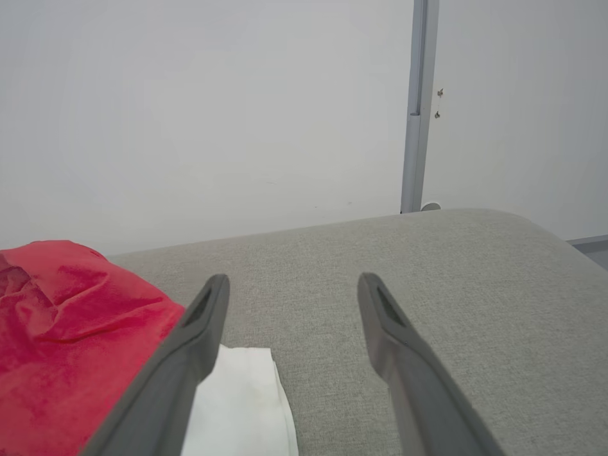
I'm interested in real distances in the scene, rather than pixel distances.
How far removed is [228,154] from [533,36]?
22.75 inches

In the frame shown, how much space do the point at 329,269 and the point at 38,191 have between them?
53.5cm

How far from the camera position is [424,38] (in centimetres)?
53.6

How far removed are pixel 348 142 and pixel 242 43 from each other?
234 millimetres

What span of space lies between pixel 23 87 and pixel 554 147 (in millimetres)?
981

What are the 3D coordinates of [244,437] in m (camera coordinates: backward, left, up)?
(-0.198, 0.038, -0.133)

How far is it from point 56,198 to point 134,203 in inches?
5.27

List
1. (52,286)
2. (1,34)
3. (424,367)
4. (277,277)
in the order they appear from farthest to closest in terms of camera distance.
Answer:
(1,34) → (277,277) → (52,286) → (424,367)

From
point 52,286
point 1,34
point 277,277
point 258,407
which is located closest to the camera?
point 258,407

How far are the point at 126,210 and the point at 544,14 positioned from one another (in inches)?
32.21

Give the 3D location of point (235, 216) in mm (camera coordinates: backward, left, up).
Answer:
(-605, 130, 23)

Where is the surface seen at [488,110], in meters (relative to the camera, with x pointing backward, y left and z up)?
(-0.623, -0.353, 0.226)

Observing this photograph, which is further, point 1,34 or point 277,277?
point 1,34

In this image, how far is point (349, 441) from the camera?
0.20 meters

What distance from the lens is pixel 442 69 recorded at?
1.880 ft

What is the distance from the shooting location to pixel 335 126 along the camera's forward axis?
549 millimetres

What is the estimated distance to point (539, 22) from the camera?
55.7 centimetres

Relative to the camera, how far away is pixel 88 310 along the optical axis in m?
0.26

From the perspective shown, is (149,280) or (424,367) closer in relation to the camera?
(424,367)

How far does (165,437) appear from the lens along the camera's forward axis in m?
0.06

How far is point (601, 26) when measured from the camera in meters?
0.58

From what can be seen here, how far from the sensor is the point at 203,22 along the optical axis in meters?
0.45

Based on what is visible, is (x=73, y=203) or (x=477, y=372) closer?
(x=477, y=372)
